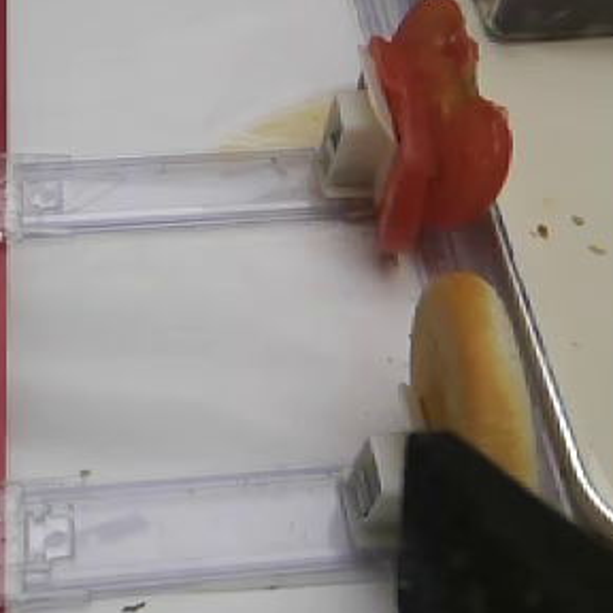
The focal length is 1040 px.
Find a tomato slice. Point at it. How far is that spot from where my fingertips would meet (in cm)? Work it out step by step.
Where the fingertips would meet: pixel (179, 508), depth: about 12.1 cm
Tomato slice: pixel (450, 169), depth: about 35.8 cm
Ahead = object depth - fingertip depth = 35.8 - 12.1 = 23.7 cm
Right of the fingertips: about 9.5 cm
Down from the fingertips: about -6.2 cm
Distance = sqrt(ahead^2 + right^2 + down^2) = sqrt(23.7^2 + 9.5^2 + (-6.2)^2) = 26.3 cm
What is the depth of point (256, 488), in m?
0.34
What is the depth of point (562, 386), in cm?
36.6
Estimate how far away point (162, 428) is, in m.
0.35
